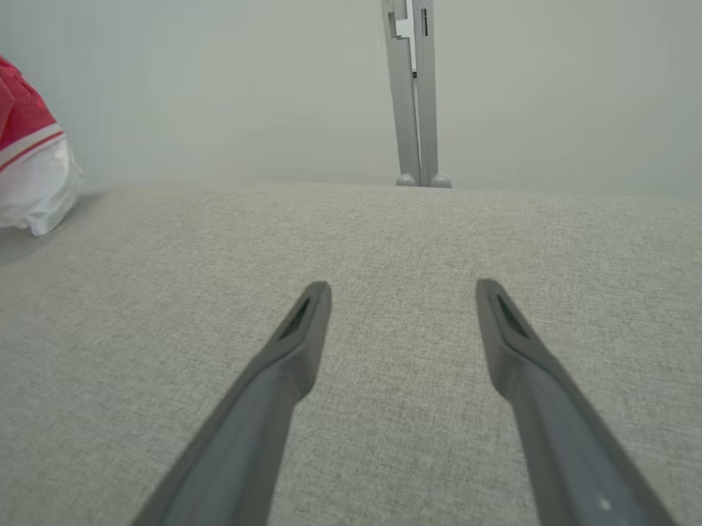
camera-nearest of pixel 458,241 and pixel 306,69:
pixel 458,241
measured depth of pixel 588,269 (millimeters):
209
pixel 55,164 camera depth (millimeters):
379
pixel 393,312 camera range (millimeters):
207
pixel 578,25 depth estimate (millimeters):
452
